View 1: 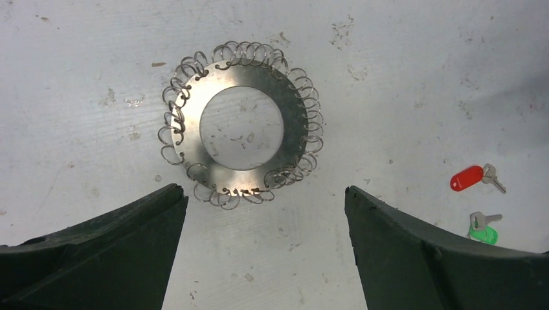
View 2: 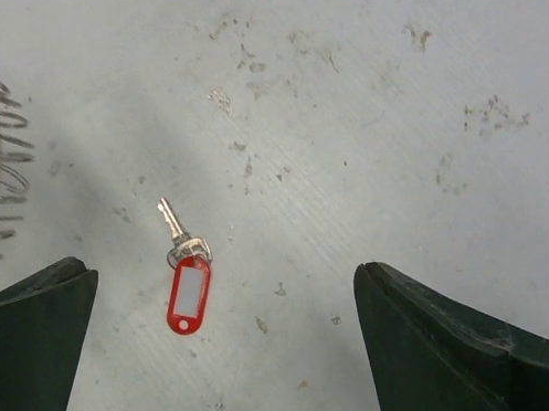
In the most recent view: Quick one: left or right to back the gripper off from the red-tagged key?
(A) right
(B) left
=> A
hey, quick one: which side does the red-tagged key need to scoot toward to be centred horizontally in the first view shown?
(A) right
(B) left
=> B
